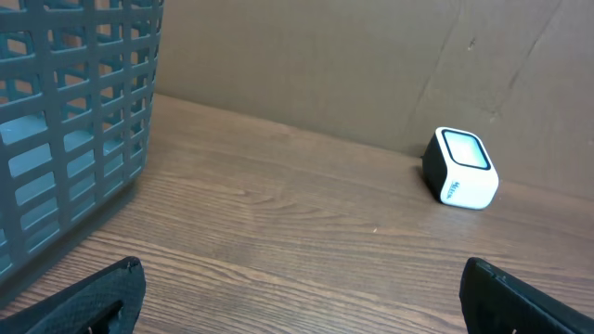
To bring the fingertips to the grey plastic basket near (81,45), the gripper must move 14.1 cm to the left, 5.8 cm up and 13.8 cm forward.
Horizontally, the white barcode scanner is offset from the gripper to the right.
In the pointing direction, the distance still to close between the jaws and the white barcode scanner is 34.0 cm.
